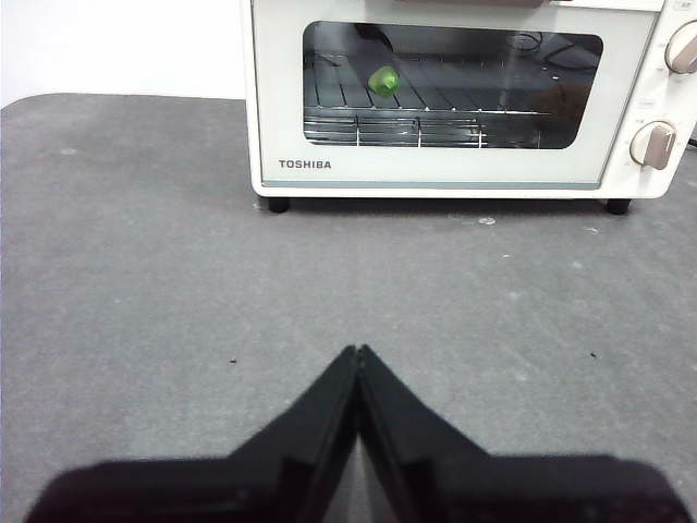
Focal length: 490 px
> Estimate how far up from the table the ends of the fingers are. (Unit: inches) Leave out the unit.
4.5
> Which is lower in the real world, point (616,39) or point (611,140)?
point (611,140)
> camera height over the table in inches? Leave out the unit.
8.3
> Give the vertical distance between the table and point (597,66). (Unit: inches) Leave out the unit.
5.3
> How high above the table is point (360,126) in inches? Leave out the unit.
3.3
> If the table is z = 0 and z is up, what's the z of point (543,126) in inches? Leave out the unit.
3.4
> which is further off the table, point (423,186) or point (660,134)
point (660,134)
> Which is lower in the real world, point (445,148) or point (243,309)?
point (243,309)
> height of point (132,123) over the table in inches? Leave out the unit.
0.0
